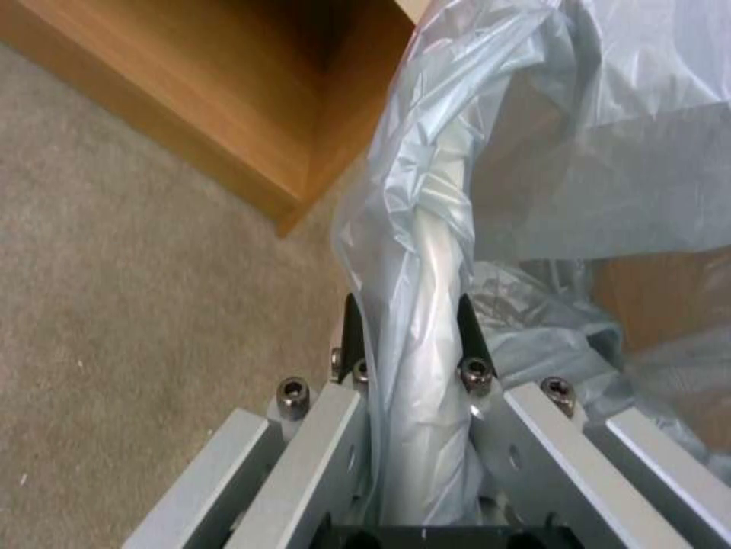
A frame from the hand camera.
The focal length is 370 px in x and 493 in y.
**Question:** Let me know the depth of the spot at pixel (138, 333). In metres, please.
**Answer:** 0.358

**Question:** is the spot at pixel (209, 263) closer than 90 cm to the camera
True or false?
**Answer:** True.

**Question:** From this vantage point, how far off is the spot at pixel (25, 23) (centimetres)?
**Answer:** 31.1

